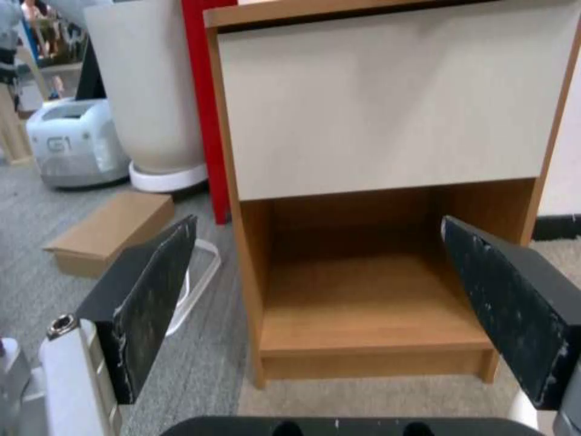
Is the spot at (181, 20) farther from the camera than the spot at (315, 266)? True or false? True
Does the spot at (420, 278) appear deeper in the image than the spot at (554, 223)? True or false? False
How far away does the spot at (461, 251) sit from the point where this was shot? 4.2 in
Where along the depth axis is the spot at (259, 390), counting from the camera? 20.0 in
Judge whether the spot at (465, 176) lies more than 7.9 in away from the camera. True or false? True
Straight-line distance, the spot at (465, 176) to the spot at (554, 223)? 21.9 in
